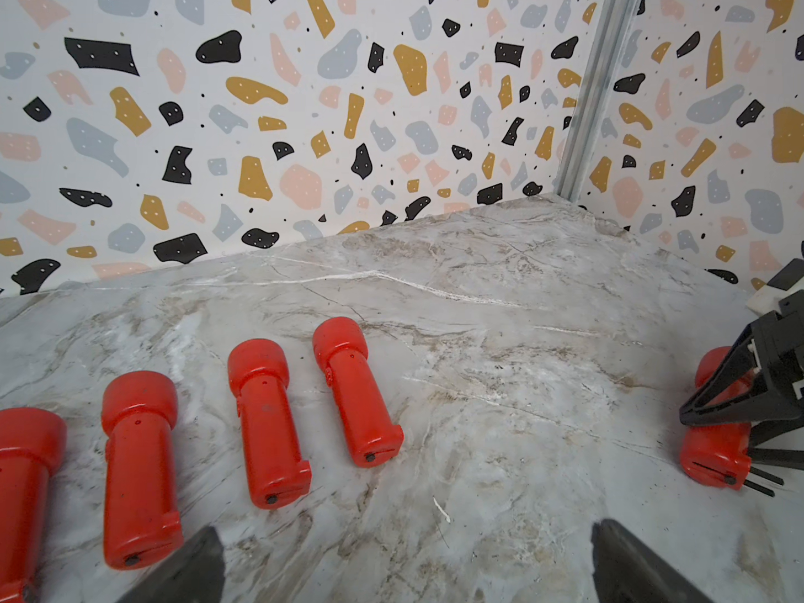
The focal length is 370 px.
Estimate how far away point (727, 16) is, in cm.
47.5
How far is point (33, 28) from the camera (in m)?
0.333
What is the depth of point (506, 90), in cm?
57.4
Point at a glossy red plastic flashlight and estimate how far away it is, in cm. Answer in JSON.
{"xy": [142, 516], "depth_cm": 20.8}
